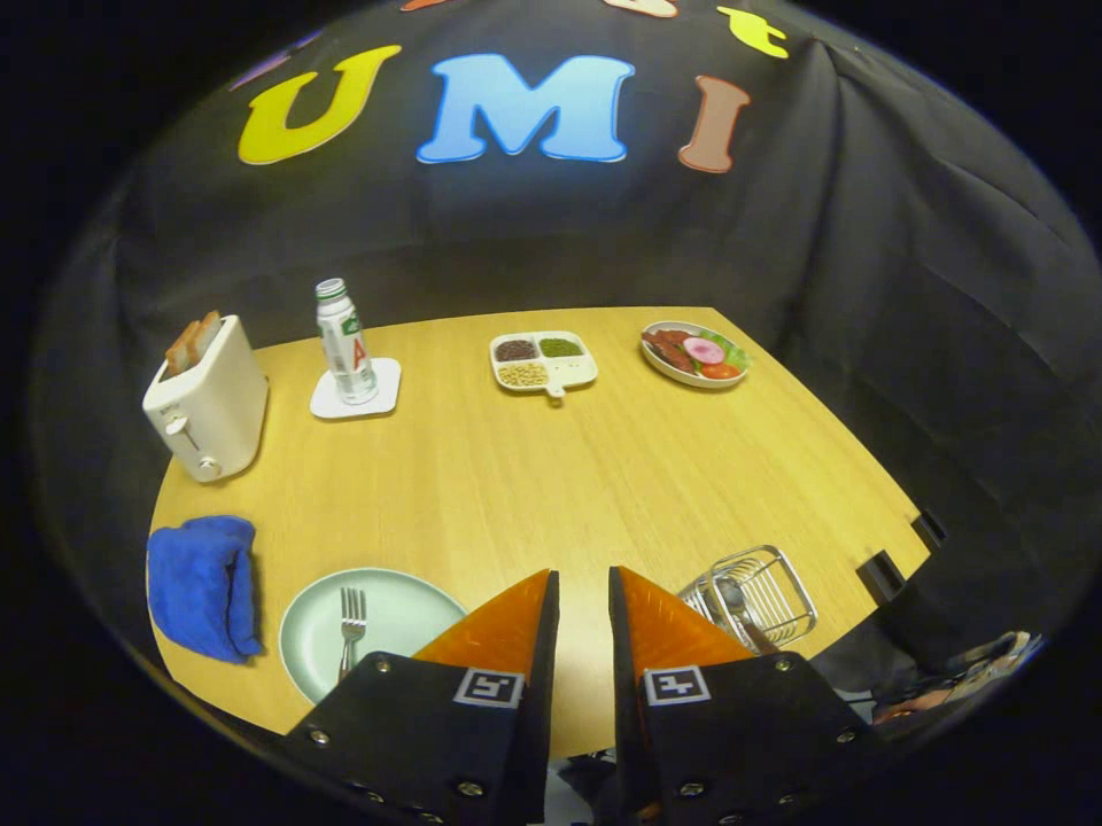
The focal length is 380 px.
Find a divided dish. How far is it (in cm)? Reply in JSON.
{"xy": [543, 361], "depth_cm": 57.1}
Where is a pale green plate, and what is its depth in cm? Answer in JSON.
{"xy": [410, 599], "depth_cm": 26.5}
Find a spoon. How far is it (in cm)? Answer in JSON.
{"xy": [738, 606], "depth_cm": 28.5}
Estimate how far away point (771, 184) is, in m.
0.60
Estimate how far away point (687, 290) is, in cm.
78.7
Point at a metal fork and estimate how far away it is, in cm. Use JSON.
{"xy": [350, 629], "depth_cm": 23.1}
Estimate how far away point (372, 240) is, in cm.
47.5
